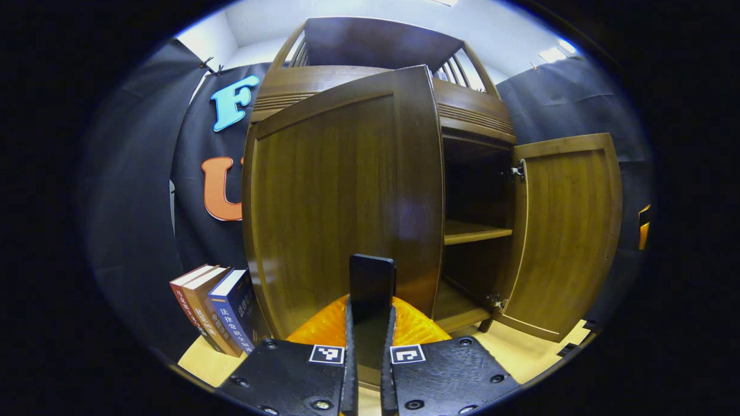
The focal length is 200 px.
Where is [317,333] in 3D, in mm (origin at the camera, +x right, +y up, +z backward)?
(-28, -76, -80)

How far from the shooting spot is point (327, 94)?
168 millimetres

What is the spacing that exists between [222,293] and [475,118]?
23.92 inches

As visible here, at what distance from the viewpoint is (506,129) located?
0.325 metres

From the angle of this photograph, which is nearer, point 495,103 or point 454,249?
point 495,103

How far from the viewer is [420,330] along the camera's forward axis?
0.080 meters

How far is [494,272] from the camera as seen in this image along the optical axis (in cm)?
39.5

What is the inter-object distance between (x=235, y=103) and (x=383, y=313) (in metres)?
0.989

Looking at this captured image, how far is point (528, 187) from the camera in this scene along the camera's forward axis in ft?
1.007

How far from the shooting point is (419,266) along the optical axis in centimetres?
14.3

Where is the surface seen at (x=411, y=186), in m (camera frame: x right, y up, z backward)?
(0.031, 0.018, -0.142)

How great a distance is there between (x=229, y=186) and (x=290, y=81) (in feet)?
1.870

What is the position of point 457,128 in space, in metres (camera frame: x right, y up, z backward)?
(0.159, 0.165, -0.297)

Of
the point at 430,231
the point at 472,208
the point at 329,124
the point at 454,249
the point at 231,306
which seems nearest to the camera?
the point at 430,231

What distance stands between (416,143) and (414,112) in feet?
0.102

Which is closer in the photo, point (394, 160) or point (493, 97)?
point (394, 160)

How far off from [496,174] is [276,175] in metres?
0.469

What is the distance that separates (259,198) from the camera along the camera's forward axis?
0.742 feet

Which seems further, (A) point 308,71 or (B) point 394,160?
(A) point 308,71

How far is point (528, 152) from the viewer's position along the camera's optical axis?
28.9cm

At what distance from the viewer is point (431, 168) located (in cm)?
13.6

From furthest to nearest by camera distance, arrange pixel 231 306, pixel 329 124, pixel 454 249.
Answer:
pixel 454 249, pixel 231 306, pixel 329 124

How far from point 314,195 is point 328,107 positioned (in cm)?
10.4
